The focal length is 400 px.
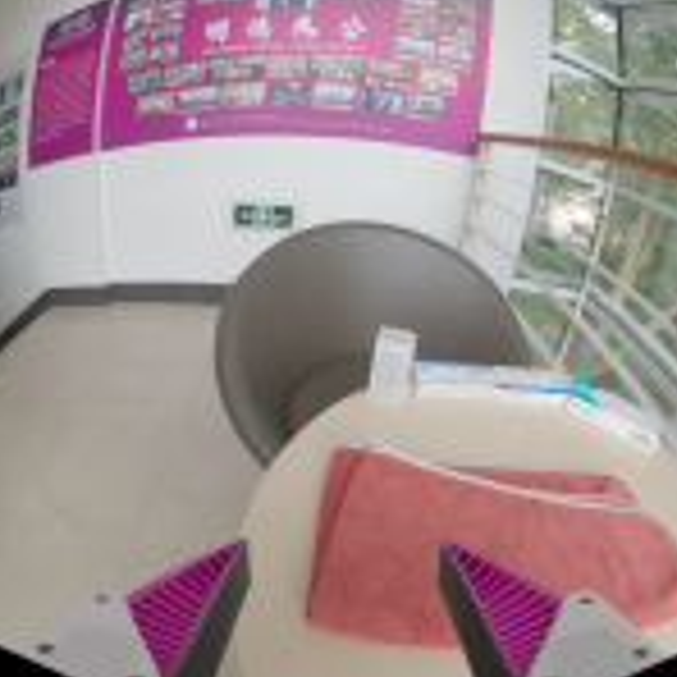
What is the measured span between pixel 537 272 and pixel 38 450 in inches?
114.22

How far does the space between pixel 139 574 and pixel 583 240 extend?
9.452 feet

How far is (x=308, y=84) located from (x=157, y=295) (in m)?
1.555

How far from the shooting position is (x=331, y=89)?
181.0cm

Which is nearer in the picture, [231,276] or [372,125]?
[372,125]

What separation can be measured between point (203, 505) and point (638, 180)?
8.383 ft

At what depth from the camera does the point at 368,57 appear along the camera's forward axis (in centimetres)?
170.6

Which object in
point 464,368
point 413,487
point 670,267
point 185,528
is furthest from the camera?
point 670,267

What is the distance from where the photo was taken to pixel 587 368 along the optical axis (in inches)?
78.79

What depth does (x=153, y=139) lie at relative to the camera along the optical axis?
6.283 ft

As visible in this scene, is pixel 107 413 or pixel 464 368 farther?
pixel 107 413

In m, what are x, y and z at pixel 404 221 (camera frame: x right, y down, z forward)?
(0.364, -0.663, 2.167)

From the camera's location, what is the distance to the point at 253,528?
0.300 metres

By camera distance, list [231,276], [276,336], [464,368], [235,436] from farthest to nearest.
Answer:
1. [231,276]
2. [235,436]
3. [276,336]
4. [464,368]

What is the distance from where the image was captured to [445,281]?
43.28 inches

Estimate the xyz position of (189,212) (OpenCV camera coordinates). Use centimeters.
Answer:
(-86.1, -75.9, 215.7)

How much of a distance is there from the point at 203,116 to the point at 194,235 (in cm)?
72.4

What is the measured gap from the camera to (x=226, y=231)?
2.213m

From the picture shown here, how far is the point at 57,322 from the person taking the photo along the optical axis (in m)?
2.180

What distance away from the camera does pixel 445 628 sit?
21.0 cm

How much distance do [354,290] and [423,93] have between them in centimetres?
144.0

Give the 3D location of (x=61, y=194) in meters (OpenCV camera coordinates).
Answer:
(-1.788, -1.021, 2.006)

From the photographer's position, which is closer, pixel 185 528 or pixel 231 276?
pixel 185 528
